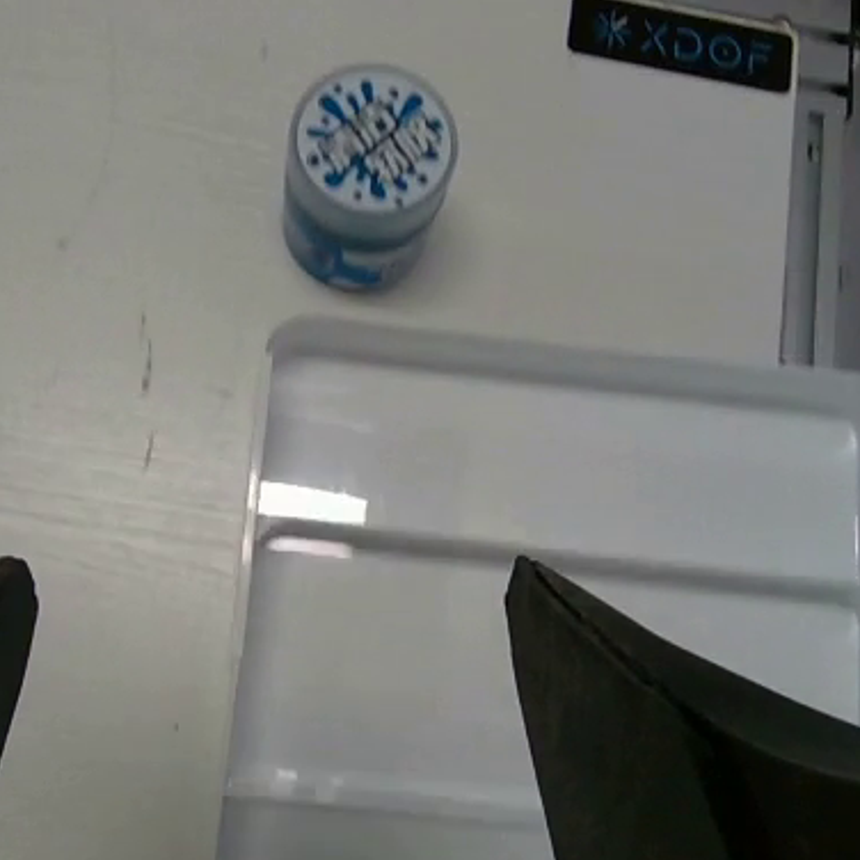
Q: how far forward must the claw go to be level with the round blue can @ column 376, row 140
[A] 29.2 inches
[B] 9.0 inches
[C] 5.0 inches
[D] 16.2 inches
A: [B] 9.0 inches
Q: Verify: TCP axis passes within 1.1 inches of the round blue can @ column 376, row 140.
[A] Yes
[B] No
A: [B] No
